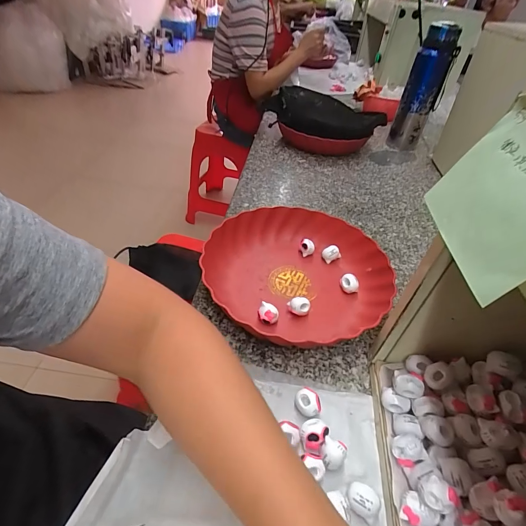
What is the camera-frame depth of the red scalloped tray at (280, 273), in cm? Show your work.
Edges: (201, 277), (395, 277)
Actual size parallel to the image plane: about 26.0 cm
Size in the image = 395 - 201 = 194 px
Focal length: about 320 px
Depth = focal length * actual size / size in the image = 320 * 26.0 / 194 = 42.9 cm
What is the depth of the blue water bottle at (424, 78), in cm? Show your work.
Edges: (449, 21), (399, 150)
Actual size parallel to the image plane: about 34.1 cm
Size in the image = sqrt((449 - 399)^2 + (150 - 21)^2) = 138 px
Depth = focal length * actual size / size in the image = 320 * 34.1 / 138 = 79.1 cm
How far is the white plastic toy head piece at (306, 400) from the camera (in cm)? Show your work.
Edges: (307, 387), (307, 418)
Actual size parallel to the image plane: about 3.0 cm
Size in the image = 418 - 387 = 31 px
Depth = focal length * actual size / size in the image = 320 * 3.0 / 31 = 31.0 cm
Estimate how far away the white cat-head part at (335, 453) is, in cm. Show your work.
Edges: (329, 436), (329, 470)
Actual size parallel to the image plane: about 3.0 cm
Size in the image = 470 - 436 = 34 px
Depth = focal length * actual size / size in the image = 320 * 3.0 / 34 = 28.2 cm
